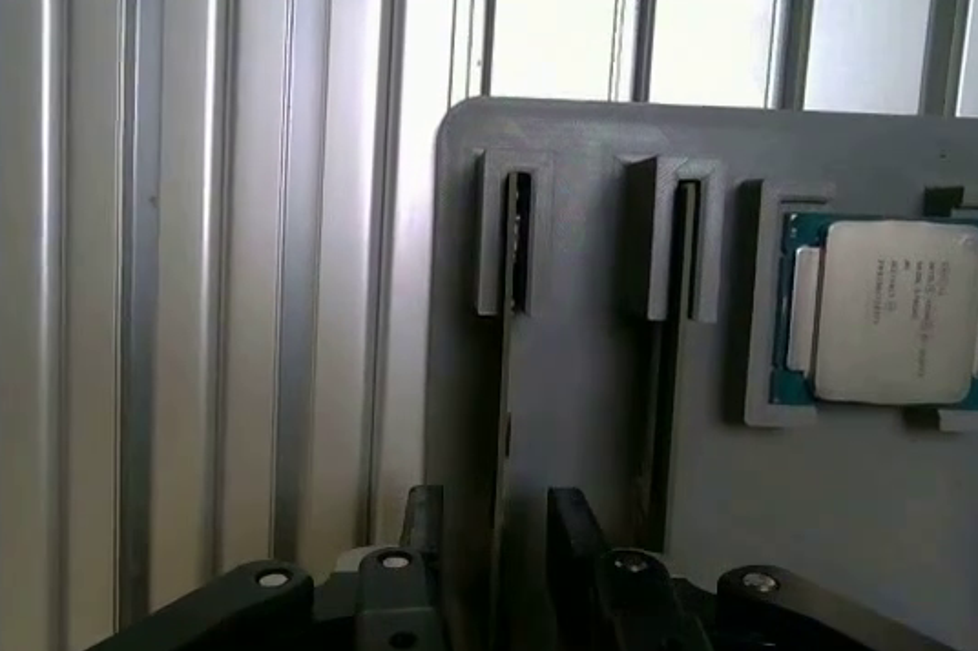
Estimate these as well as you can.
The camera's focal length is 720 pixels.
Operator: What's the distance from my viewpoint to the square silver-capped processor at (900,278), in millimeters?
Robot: 162 millimeters.
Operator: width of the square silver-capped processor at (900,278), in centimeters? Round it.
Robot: 4 centimeters.
